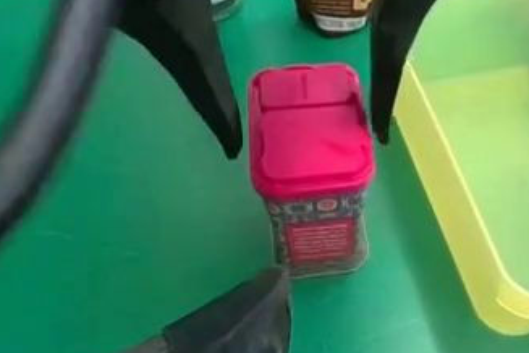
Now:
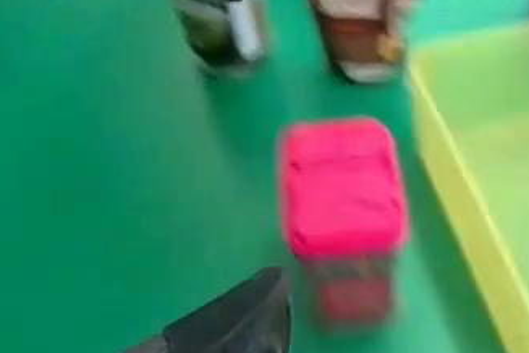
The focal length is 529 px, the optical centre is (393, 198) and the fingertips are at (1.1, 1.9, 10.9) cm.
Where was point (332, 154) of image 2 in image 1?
[301, 97]
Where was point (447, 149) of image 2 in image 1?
[417, 98]
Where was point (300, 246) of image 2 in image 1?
[265, 187]
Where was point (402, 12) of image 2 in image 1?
out of view
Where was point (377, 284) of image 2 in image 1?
[342, 227]
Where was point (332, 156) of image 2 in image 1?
[301, 99]
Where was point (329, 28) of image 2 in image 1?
out of view
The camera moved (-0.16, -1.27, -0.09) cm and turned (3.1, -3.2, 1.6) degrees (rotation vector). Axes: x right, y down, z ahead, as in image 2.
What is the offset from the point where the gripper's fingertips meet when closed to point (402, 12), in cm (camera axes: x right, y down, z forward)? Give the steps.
In image 1: out of view, so can't triangulate
Depth ≈ 33.3 cm
Right of the camera = (x - centre x) × depth / focal length = (402 - 393) × 33.3 / 529 = 0.6 cm
Down from the camera = (y - centre y) × depth / focal length = (12 - 198) × 33.3 / 529 = -11.7 cm
From the fingertips = (right, down, depth) - fingertips = (0.6, -11.7, 33.3) - (1.1, 1.9, 10.9) = (-0.5, -13.6, 22.4) cm
If I closed now, would that point be between the fingertips? no
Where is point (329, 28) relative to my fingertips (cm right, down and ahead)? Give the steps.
In image 1: out of view, so can't triangulate
Depth ≈ 33.9 cm
Right of the camera = (x - centre x) × depth / focal length = (329 - 393) × 33.9 / 529 = -4.1 cm
Down from the camera = (y - centre y) × depth / focal length = (28 - 198) × 33.9 / 529 = -10.9 cm
From the fingertips = (right, down, depth) - fingertips = (-4.1, -10.9, 33.9) - (1.1, 1.9, 10.9) = (-5.2, -12.8, 23.0) cm
If I closed now, would that point be between the fingertips? no
